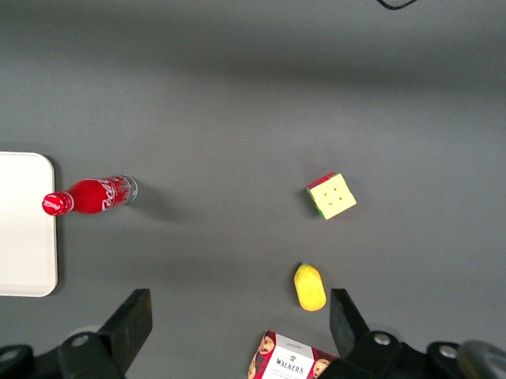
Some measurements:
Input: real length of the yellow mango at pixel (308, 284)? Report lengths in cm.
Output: Approximately 7.7 cm.
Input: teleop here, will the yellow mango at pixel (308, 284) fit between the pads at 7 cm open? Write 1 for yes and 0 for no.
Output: 1
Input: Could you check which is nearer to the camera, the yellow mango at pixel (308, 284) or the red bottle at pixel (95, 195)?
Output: The red bottle.
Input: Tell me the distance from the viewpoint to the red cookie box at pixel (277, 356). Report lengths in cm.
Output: Approximately 52.4 cm.
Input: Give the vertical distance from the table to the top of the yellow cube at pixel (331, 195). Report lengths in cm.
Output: Approximately 7.1 cm.
